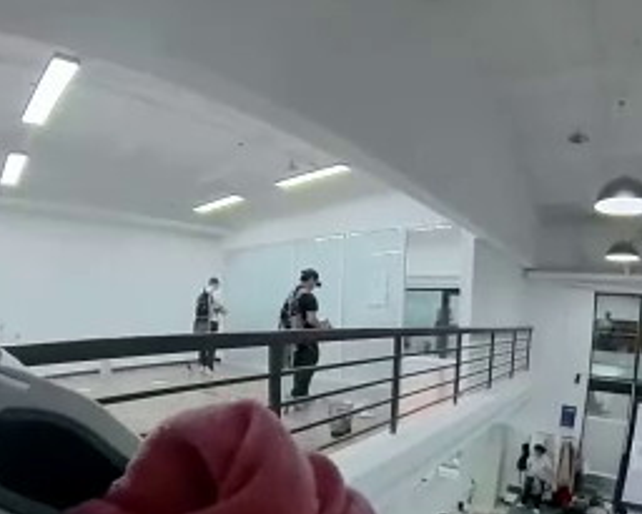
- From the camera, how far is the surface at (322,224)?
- Maybe 250.0 inches.
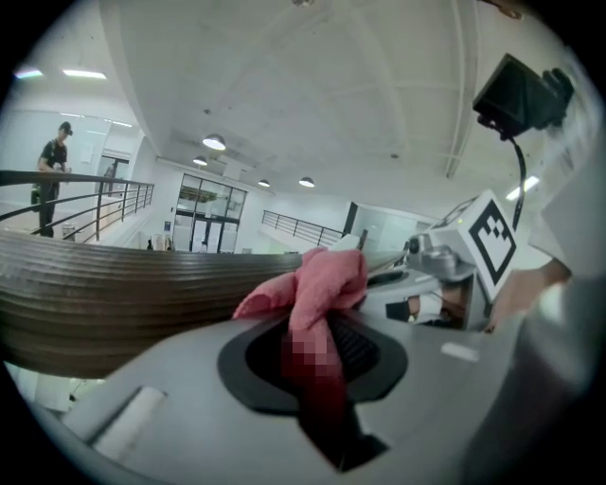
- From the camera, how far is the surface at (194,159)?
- Maybe 153.5 inches.
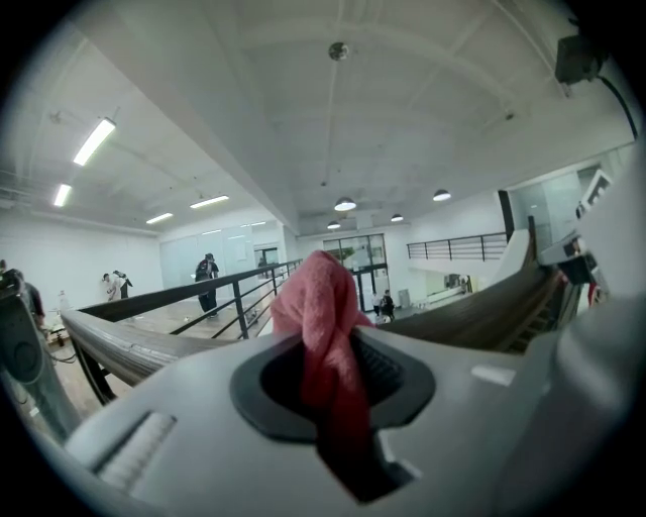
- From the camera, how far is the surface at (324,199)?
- Maybe 240.7 inches.
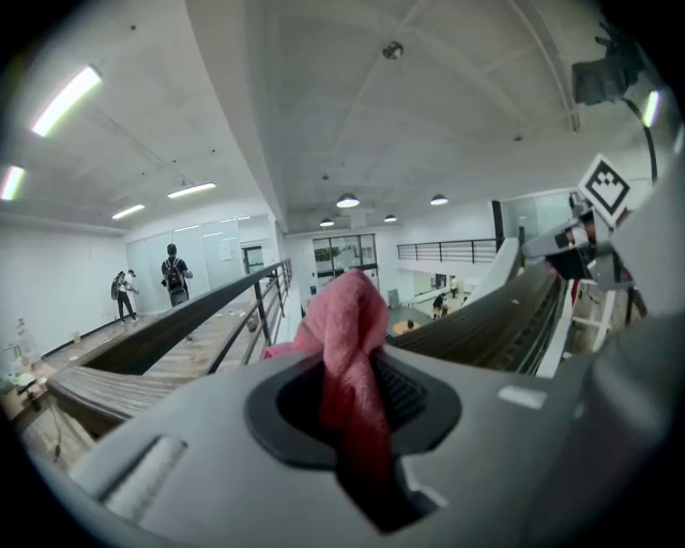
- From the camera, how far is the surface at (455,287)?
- Maybe 298.5 inches.
